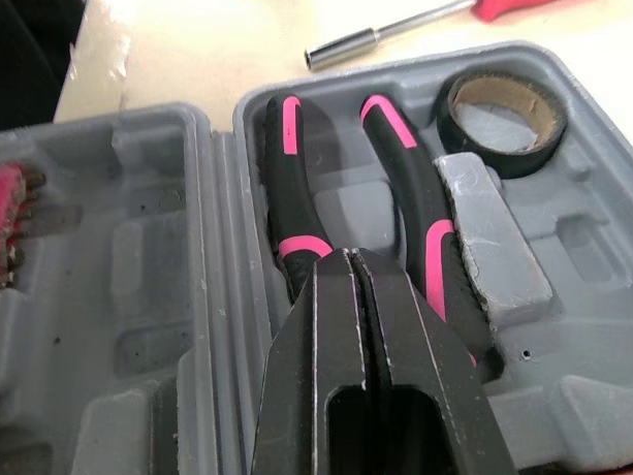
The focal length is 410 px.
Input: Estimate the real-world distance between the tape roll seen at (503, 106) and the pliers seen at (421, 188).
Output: 4.8 cm
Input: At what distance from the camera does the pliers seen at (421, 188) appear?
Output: 11.6 cm
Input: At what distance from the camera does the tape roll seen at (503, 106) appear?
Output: 13.5 cm
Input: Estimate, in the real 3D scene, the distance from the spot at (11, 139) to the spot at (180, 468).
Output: 12.5 cm
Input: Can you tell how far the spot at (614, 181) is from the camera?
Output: 11.6 cm
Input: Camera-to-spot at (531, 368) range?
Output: 9.5 cm
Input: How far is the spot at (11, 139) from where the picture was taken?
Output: 13.8 cm
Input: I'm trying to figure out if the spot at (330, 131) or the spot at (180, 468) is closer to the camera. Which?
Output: The spot at (180, 468)
